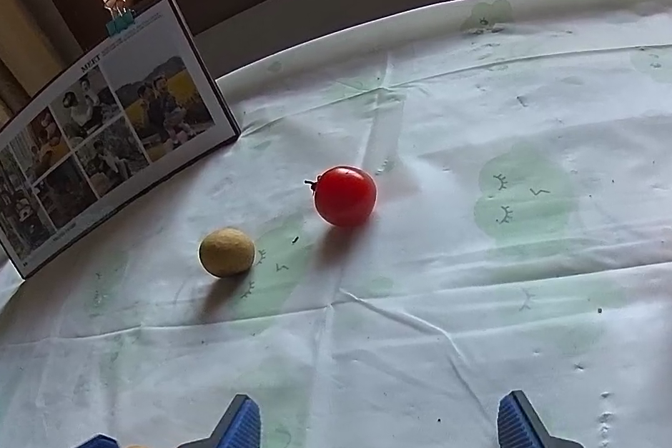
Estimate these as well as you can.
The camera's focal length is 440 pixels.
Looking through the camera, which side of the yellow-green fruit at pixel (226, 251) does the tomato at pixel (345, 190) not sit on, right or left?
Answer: Left
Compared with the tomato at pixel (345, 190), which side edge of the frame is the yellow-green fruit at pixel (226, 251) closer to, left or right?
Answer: Left
